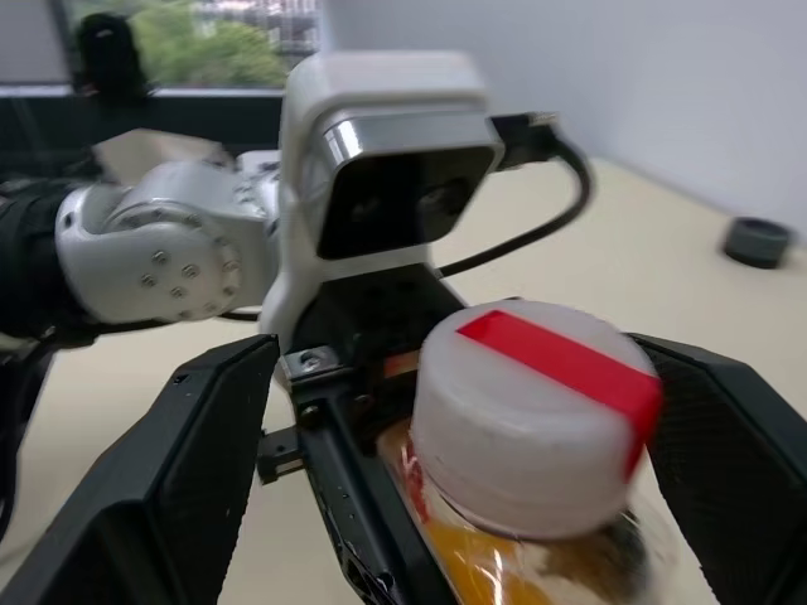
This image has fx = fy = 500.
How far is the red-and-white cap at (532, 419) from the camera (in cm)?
7.7
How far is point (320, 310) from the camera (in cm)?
15.0
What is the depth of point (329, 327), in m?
0.144
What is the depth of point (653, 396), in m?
0.076
